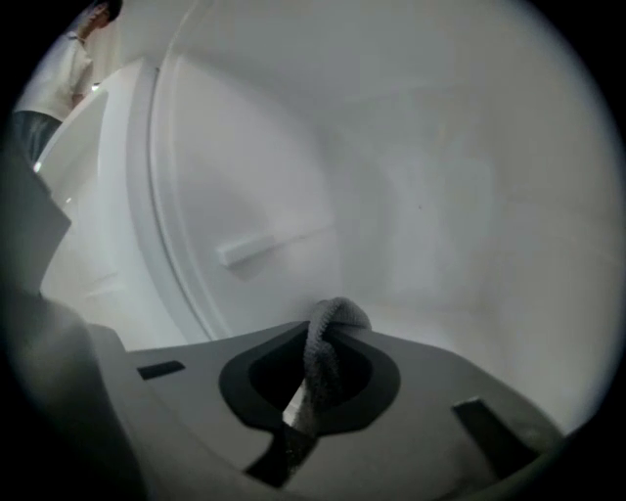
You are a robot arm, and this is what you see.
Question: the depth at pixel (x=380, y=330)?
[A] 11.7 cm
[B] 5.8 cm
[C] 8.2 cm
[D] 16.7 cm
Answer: [D] 16.7 cm

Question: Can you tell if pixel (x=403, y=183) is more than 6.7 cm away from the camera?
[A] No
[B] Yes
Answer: [B] Yes

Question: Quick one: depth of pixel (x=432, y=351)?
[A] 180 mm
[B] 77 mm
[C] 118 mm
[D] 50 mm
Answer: [D] 50 mm

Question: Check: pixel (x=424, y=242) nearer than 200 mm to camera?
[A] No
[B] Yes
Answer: [B] Yes

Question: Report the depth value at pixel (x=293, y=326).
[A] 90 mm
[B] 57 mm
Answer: [A] 90 mm

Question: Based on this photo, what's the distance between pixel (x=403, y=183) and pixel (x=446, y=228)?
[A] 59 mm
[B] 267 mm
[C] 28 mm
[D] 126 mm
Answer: [A] 59 mm

